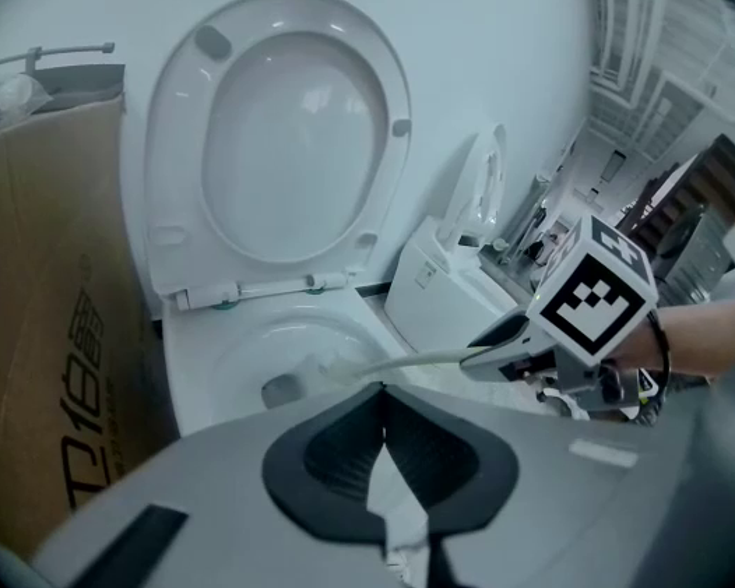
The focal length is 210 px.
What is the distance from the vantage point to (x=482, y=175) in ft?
2.182

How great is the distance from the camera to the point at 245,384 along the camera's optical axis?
1.165 ft

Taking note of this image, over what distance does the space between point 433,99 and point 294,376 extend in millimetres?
893

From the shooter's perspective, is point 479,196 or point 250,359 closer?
point 250,359

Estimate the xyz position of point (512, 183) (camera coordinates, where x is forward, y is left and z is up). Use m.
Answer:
(1.256, -1.076, 0.813)

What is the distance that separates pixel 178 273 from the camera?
0.701ft

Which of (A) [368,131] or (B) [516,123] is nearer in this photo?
(A) [368,131]

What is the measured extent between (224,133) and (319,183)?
14.1 centimetres

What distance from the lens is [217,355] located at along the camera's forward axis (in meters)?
0.265

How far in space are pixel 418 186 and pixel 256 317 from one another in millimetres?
737

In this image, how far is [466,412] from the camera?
6.9cm

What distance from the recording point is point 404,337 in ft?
3.417

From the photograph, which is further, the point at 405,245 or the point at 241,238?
the point at 405,245

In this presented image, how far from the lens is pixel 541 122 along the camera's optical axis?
35.48 inches

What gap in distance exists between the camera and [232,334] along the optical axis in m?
0.295

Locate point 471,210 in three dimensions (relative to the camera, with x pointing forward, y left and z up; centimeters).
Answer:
(67.7, -37.5, 30.1)

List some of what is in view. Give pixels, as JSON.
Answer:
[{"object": "brush handle", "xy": [403, 363]}]

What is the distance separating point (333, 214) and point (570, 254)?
0.307m
